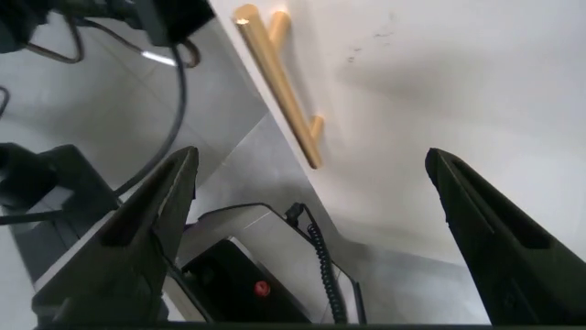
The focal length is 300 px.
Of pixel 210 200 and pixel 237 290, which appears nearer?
pixel 237 290

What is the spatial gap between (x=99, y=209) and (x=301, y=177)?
19.99 inches

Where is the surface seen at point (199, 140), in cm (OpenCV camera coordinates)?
(-27.1, -6.7, 88.6)

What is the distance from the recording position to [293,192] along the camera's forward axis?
88.1 centimetres

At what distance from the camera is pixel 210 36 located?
71.9 centimetres

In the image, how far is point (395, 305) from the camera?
27.53 inches

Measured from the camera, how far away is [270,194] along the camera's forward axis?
0.906 meters

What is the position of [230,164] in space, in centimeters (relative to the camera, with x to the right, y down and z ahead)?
(-20.1, 0.4, 99.3)

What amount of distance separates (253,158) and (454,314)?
0.670m

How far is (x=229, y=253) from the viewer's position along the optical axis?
2.207ft

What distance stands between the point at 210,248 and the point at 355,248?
0.361m

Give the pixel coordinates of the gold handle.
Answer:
[278,82]

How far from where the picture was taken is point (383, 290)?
71.8 centimetres

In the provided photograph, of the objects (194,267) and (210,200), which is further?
(210,200)

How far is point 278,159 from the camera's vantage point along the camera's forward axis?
0.934m

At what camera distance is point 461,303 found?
2.156ft

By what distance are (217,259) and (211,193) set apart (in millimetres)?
348
